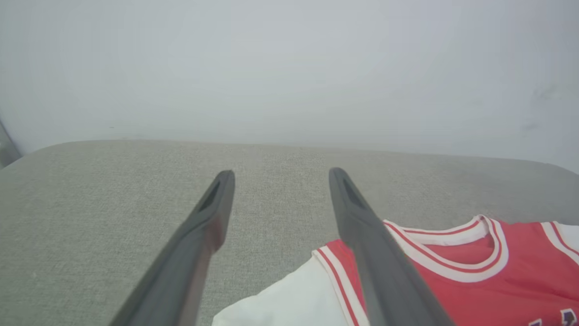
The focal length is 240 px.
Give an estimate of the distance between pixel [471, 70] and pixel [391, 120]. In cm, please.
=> 21
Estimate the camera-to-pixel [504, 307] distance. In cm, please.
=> 19
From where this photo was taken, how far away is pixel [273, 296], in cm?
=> 21
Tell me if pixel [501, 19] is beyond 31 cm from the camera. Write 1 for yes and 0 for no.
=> 1
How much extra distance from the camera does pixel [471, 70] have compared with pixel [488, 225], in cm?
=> 25
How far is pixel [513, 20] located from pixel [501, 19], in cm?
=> 3
